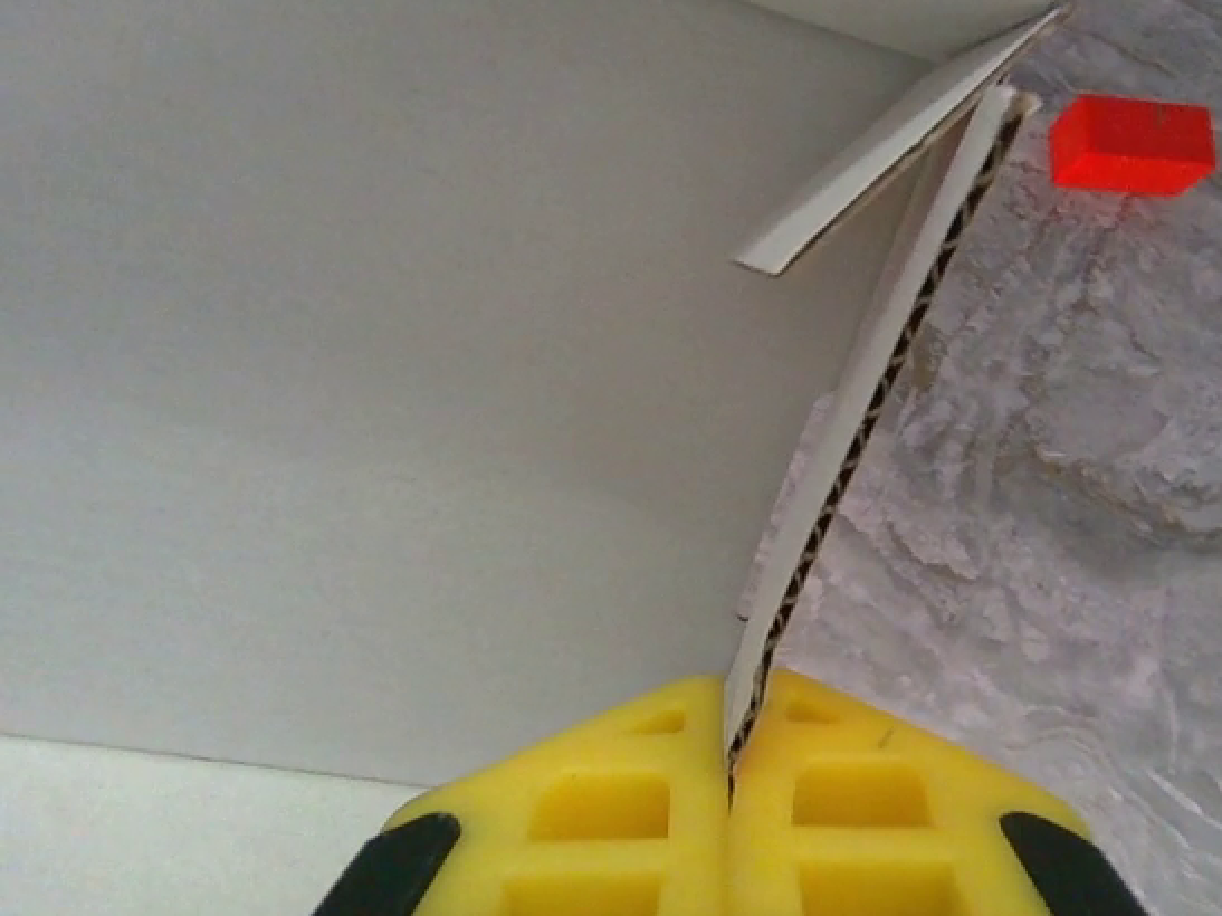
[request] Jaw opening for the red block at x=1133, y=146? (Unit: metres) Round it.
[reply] It's about 0.04 metres across.
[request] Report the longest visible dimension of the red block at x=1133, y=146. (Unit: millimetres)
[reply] It's about 69 millimetres long.
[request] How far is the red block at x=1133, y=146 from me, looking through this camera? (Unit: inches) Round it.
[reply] That's 14 inches.
